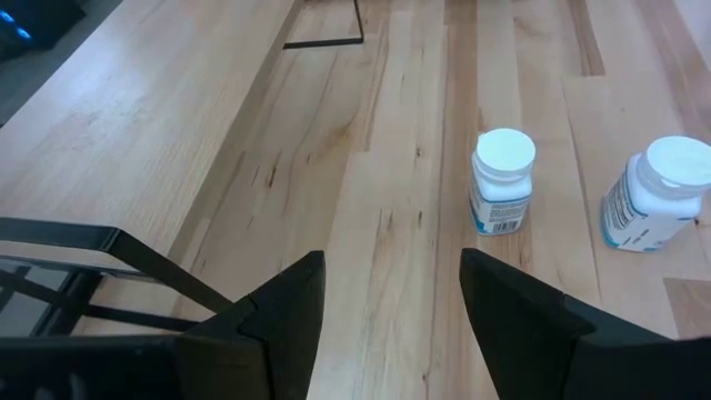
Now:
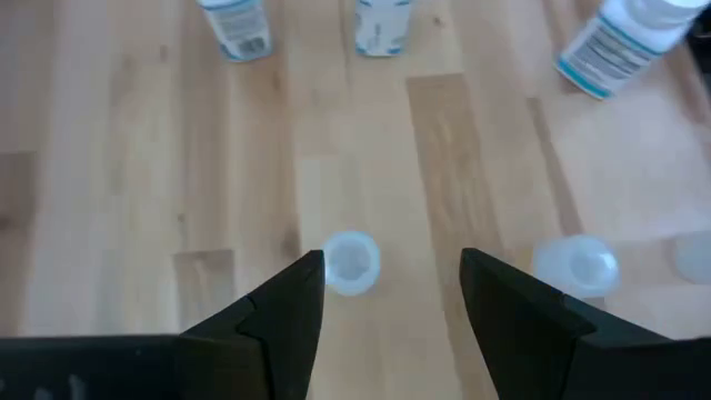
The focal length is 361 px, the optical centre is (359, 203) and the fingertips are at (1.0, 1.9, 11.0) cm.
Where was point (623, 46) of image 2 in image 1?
out of view
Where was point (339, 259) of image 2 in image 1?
out of view
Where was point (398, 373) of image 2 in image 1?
out of view
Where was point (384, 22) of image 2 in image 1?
[653, 229]
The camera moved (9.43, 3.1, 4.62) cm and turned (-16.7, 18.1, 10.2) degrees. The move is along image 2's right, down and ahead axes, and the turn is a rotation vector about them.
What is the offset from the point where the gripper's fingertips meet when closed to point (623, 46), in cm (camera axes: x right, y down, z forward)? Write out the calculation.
Same point in image 1: out of view, so can't triangulate
Depth ≈ 22.6 cm
Right of the camera ≈ 16.8 cm
Down from the camera ≈ -10.0 cm
Offset = (right, down, depth) − fingertips = (16.8, -10.0, 22.6) − (1.0, 1.9, 11.0) = (15.8, -11.9, 11.6) cm
Is that point where the fingertips would close? no
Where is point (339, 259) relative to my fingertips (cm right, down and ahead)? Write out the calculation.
Same point in image 1: out of view, so can't triangulate
Depth ≈ 17.5 cm
Right of the camera = (x − centre x) × depth ÷ focal length = (339 − 359) × 17.5 ÷ 361 = -1.0 cm
Down from the camera = (y − centre y) × depth ÷ focal length = (259 − 203) × 17.5 ÷ 361 = 2.7 cm
Offset = (right, down, depth) − fingertips = (-1.0, 2.7, 17.5) − (1.0, 1.9, 11.0) = (-2.0, 0.8, 6.5) cm
Is that point where the fingertips would close? no
